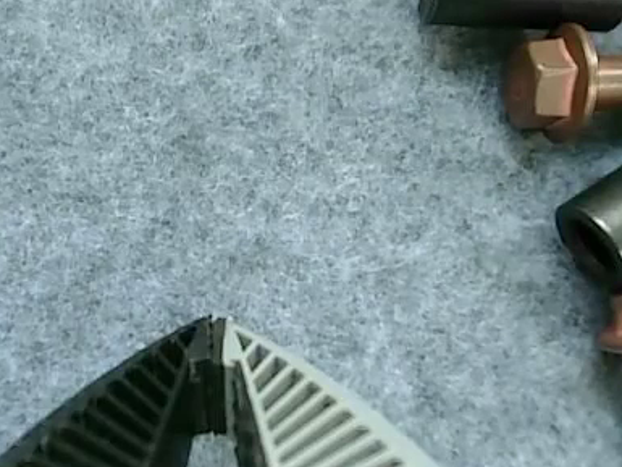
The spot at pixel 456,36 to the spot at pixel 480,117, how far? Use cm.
roughly 1.5 centimetres
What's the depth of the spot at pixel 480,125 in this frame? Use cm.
roughly 13.4 centimetres
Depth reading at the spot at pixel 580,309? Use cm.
roughly 13.5 centimetres
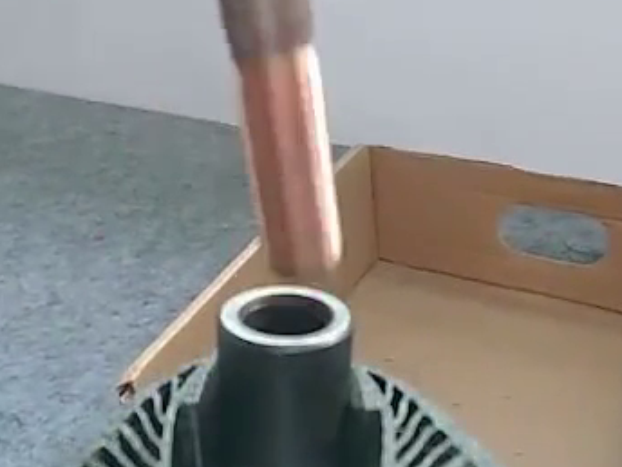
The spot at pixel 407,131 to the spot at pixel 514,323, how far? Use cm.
roughly 17.3 centimetres
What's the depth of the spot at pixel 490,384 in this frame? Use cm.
roughly 32.9 centimetres
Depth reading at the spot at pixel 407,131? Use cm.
roughly 49.7 centimetres
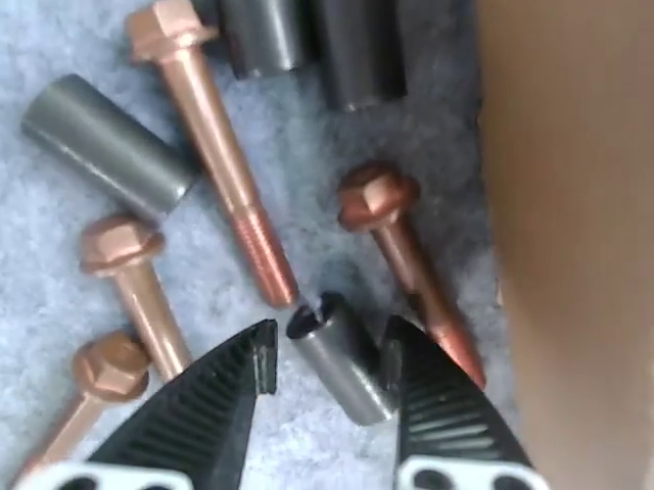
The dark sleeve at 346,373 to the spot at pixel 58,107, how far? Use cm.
roughly 8.9 centimetres
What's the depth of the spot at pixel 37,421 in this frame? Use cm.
roughly 13.2 centimetres
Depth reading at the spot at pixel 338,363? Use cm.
roughly 12.0 centimetres
